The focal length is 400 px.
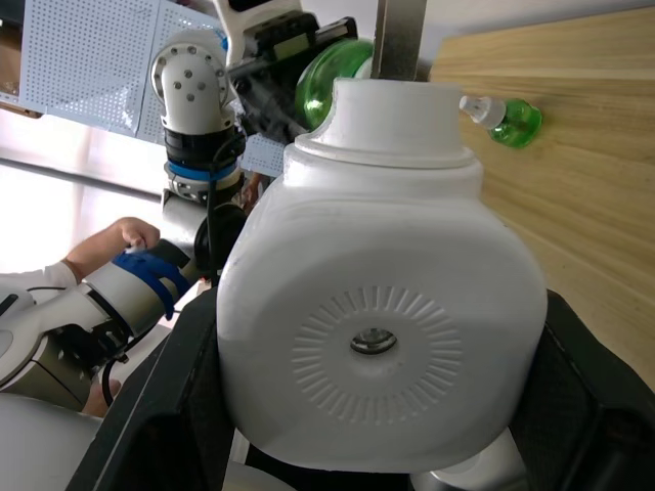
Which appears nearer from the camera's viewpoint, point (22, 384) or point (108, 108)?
point (22, 384)

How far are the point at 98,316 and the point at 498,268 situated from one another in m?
0.30

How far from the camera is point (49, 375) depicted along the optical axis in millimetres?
255

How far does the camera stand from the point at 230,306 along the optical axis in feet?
0.21

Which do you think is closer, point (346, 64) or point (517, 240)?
point (517, 240)

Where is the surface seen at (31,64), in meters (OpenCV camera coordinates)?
(-0.806, -0.494, 1.066)

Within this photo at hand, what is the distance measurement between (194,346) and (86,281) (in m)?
0.28

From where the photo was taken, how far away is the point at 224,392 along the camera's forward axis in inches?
2.87

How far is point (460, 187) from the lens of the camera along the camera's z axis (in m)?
0.07

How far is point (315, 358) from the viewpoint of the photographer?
0.07m

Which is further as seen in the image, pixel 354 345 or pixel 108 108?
pixel 108 108

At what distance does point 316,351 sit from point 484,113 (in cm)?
38.4

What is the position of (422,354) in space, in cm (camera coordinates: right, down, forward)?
(1.6, 1.9, 7.0)

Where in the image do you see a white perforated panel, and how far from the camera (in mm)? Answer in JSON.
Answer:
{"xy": [92, 62], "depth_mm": 1082}

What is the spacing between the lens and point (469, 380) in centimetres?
7.2

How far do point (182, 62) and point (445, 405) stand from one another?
28.8 centimetres

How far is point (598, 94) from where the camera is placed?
34.0 cm

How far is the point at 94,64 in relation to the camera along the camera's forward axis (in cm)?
108.4
